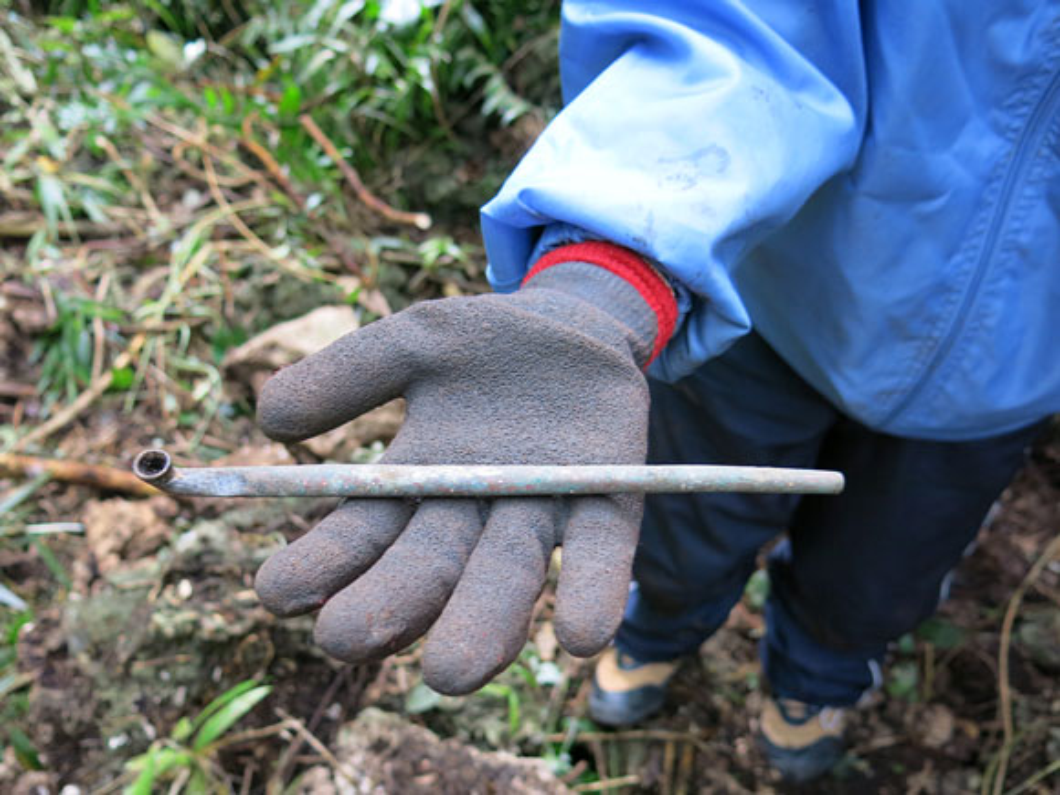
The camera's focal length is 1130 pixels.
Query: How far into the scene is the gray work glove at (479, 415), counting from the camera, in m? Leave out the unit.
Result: 0.500
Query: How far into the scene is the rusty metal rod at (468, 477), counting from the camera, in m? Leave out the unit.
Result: 0.474
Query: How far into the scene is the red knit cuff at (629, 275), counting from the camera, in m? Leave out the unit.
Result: 0.504
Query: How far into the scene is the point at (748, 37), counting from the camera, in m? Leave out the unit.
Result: 0.487
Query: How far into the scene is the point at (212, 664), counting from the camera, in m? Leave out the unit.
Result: 0.731
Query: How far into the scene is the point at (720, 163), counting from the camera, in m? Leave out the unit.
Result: 0.481
